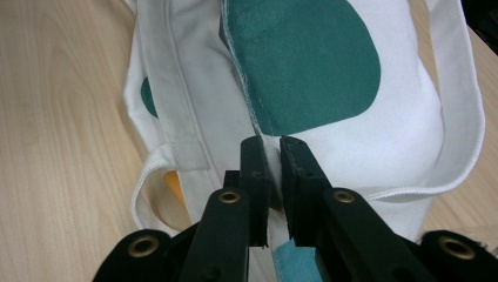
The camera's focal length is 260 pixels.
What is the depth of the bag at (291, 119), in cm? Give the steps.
Real span ≈ 23.2 cm
Opposite edges: (133, 119), (483, 119)
Apparent span = 483 - 133 = 350 px
Distance from the camera = focal length * real span / apparent span = 260 * 23.2 / 350 = 17.2 cm
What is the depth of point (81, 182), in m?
0.19
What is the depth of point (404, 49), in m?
0.18
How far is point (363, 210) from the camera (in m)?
0.07
